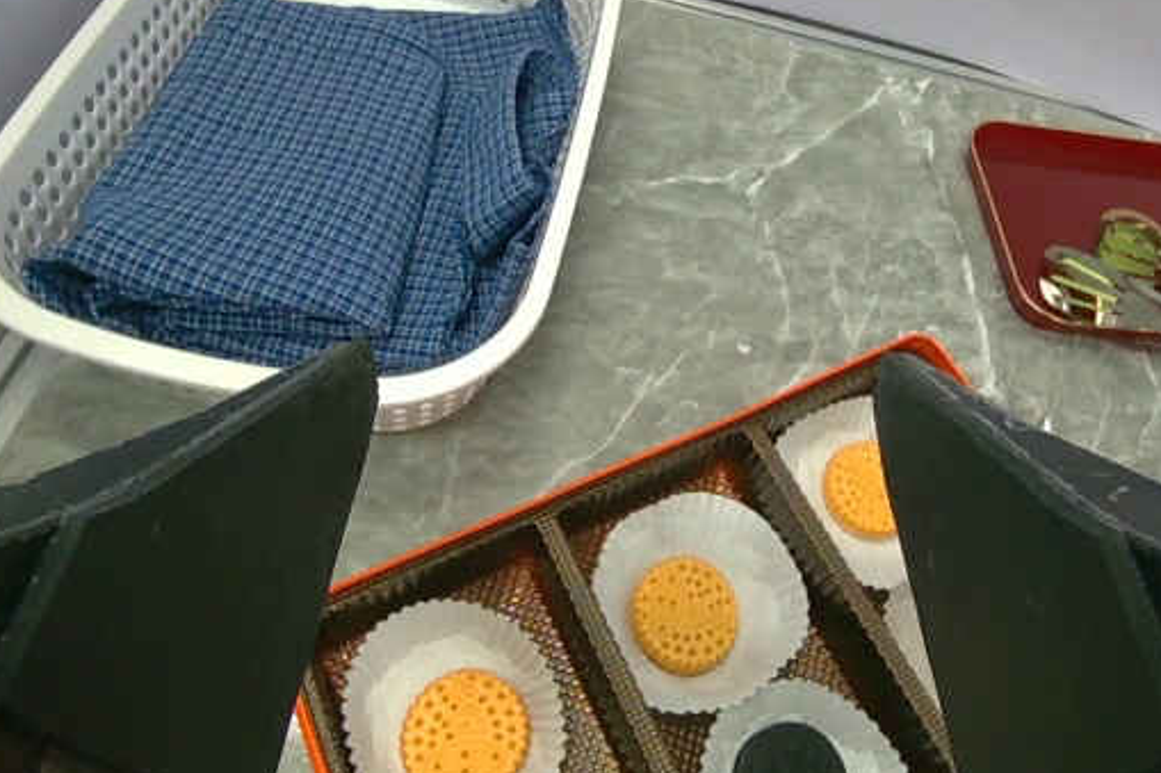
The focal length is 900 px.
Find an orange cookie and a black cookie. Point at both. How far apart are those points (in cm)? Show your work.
Orange cookie: at (466, 730), depth: about 34.2 cm
Black cookie: at (790, 765), depth: about 35.6 cm
Offset across the image: about 12.9 cm
Depth offset = 35.6 - 34.2 = 1.4 cm
Straight-line distance = sqrt(offset across the image^2 + depth offset^2) = sqrt(12.9^2 + 1.4^2) = 13.0 cm
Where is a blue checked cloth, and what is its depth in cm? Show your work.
Pixel: (334, 176)
Edges: (116, 155), (553, 188)
Apparent size = sqrt((553 - 116)^2 + (188 - 155)^2) = 438 px
Actual size: about 20.8 cm
Depth = focal length * actual size / apparent size = 900 * 20.8 / 438 = 42.7 cm
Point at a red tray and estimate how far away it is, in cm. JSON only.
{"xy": [1050, 183], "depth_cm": 61.5}
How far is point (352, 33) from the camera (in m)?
0.508
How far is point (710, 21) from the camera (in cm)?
64.9
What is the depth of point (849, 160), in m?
0.592
